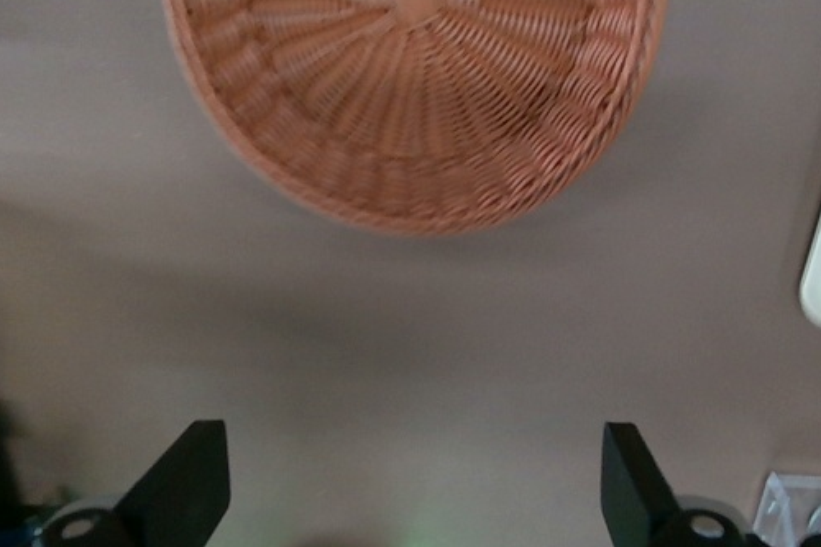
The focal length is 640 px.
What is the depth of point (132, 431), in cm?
58.3
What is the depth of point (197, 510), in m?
0.132
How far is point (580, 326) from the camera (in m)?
0.514
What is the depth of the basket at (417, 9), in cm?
38.0
